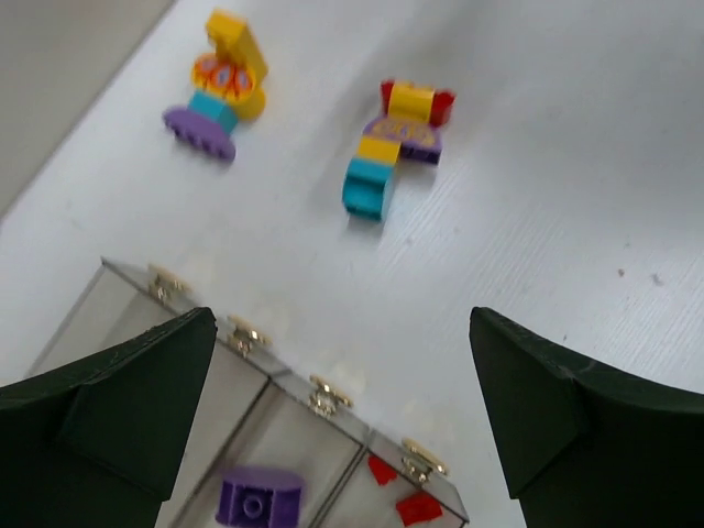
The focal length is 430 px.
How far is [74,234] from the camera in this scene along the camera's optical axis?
0.400m

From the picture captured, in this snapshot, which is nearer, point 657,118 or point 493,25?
point 657,118

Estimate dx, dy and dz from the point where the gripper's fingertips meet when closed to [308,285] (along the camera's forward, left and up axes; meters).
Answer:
(0.222, 0.034, 0.003)

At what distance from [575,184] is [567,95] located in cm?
8.2

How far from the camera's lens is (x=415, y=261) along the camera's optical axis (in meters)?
0.365

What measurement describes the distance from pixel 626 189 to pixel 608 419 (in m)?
0.356

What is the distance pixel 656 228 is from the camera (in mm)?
350

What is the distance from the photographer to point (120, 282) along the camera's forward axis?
1.274ft

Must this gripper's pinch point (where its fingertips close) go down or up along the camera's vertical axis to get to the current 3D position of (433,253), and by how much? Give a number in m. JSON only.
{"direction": "up", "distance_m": 0.030}

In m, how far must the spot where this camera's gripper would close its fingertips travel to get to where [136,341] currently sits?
0.064

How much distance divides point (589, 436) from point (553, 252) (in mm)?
310

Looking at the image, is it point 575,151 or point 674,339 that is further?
point 575,151

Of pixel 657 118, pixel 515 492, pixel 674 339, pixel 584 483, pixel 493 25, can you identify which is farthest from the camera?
pixel 493 25

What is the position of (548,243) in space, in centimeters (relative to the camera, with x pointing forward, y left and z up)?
(35.7, -16.1, 2.2)

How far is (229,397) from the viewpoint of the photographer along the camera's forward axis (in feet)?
1.188

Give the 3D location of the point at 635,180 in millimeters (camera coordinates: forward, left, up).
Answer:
(358, -235, 75)

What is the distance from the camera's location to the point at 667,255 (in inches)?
13.62

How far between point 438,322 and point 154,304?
24.9 centimetres

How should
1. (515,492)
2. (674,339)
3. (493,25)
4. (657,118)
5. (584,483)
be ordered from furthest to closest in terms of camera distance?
(493,25) > (657,118) > (674,339) > (515,492) > (584,483)

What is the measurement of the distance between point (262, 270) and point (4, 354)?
25.0cm

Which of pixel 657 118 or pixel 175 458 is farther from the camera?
pixel 657 118

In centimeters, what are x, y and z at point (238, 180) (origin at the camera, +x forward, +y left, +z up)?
(39.3, 10.7, 8.1)

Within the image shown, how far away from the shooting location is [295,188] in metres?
0.386

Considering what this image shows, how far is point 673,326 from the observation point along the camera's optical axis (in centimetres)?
33.7

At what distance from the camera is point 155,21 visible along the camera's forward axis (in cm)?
42.5

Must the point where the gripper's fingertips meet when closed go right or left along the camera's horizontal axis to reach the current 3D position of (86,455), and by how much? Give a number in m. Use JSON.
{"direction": "left", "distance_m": 0.045}

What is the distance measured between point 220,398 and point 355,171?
0.720 feet
